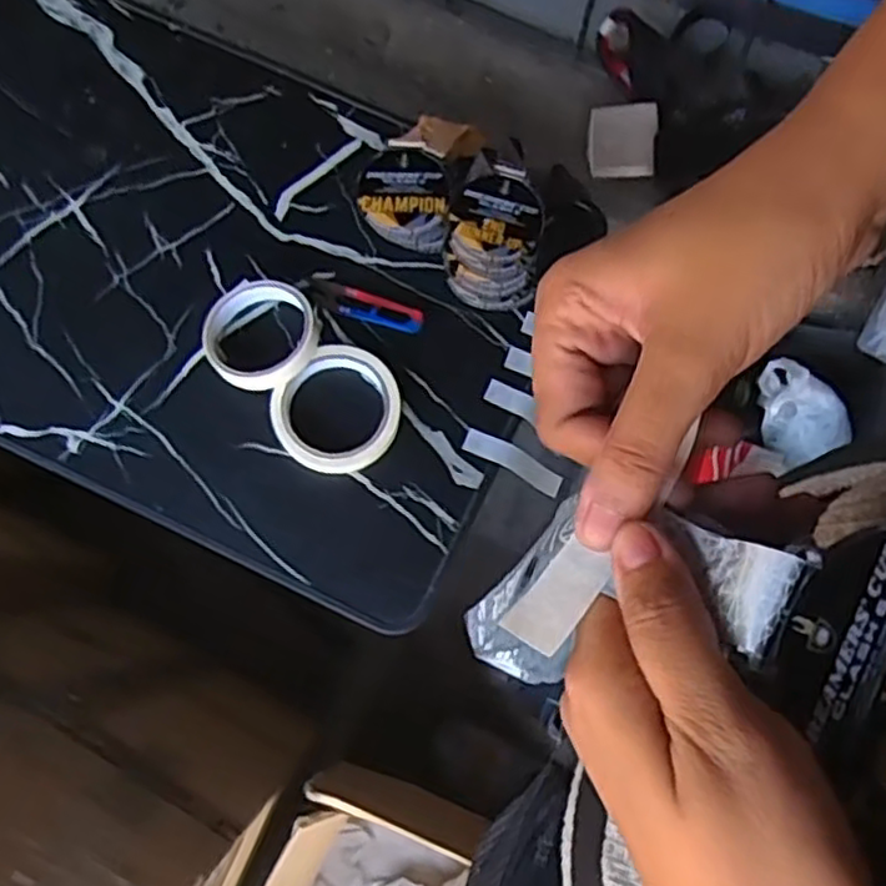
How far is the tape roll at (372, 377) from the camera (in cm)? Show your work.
Edge pixels: (269, 408), (401, 408)
Real span ≈ 10.2 cm
Apparent span = 401 - 269 = 132 px
Focal length ≈ 800 px
Distance from the camera = focal length × real span / apparent span = 800 × 10.2 / 132 = 61.8 cm
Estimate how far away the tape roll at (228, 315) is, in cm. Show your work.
Edge pixels: (201, 335), (319, 335)
Real span ≈ 9.2 cm
Apparent span = 319 - 201 = 118 px
Distance from the camera = focal length × real span / apparent span = 800 × 9.2 / 118 = 62.4 cm
